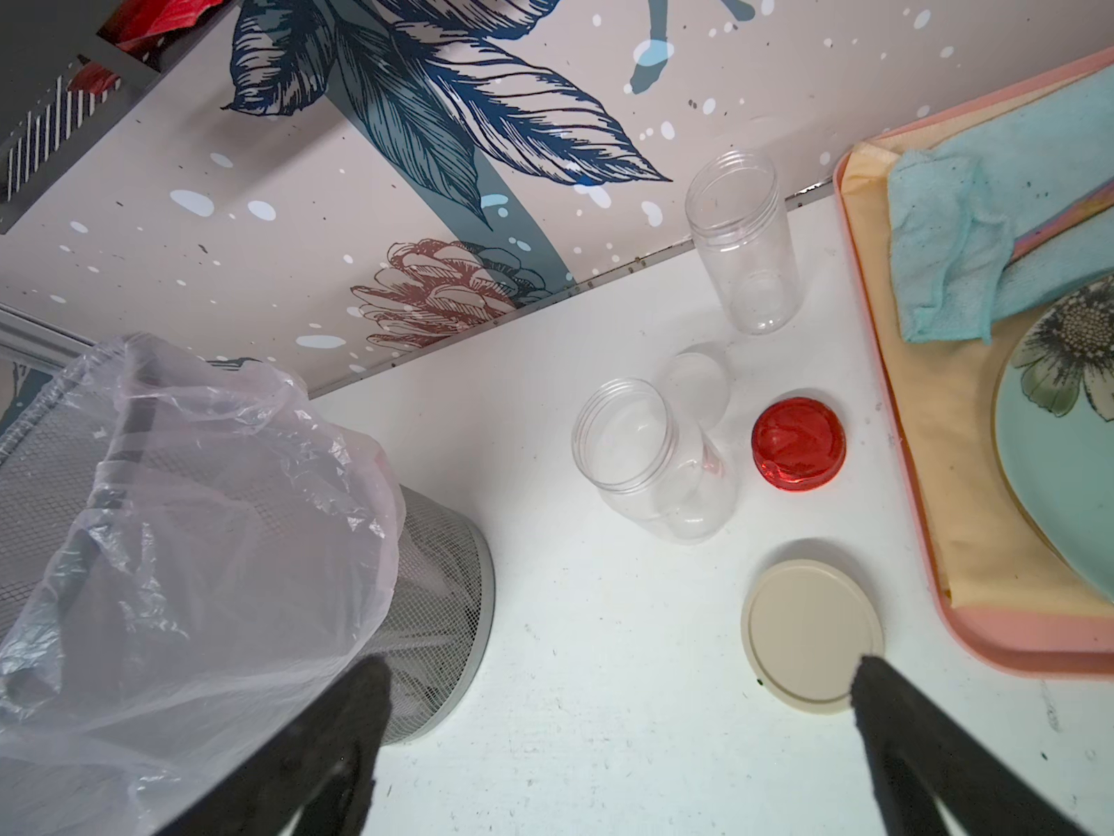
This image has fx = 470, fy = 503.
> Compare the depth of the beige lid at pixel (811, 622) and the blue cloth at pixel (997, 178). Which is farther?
the blue cloth
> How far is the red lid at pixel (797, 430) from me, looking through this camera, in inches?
13 inches
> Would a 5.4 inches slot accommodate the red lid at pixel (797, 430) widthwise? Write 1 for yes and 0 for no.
1
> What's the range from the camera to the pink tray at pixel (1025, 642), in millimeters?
246 millimeters
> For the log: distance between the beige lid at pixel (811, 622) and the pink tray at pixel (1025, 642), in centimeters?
10 centimeters
